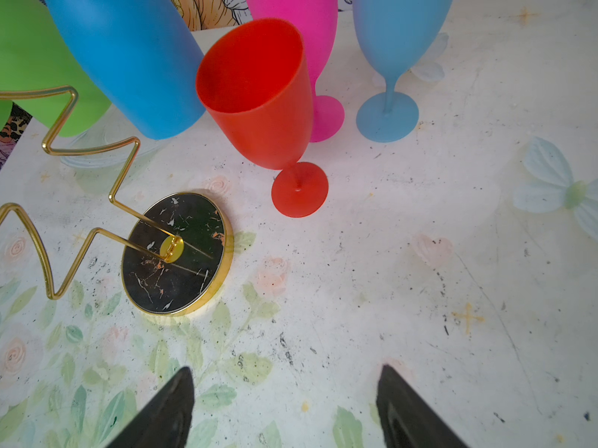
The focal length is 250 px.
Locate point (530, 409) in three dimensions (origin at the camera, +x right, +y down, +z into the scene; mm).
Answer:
(188, 142, 208)

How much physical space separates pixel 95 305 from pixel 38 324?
104 millimetres

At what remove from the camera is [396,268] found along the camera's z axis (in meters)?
0.268

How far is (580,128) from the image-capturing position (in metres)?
0.284

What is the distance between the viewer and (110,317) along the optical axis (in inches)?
12.57

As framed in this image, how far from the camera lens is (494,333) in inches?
9.12

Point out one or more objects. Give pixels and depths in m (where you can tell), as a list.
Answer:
- light blue glass (391,47)
- tabletop (438,271): 0.259 m
- red glass (263,97)
- pink glass (320,37)

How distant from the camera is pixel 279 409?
9.53 inches

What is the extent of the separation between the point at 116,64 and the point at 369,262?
264 millimetres

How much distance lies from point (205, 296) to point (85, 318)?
0.645 ft

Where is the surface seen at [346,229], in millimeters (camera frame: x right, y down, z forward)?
(54, 7, 295)

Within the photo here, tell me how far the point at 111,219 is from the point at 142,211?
5.9 cm

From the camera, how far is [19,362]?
0.325 metres

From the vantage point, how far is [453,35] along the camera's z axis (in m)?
0.365

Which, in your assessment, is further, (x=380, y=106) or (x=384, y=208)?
(x=380, y=106)

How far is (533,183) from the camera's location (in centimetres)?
27.3

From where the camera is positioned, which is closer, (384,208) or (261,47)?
(261,47)

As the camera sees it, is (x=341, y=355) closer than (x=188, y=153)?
Yes
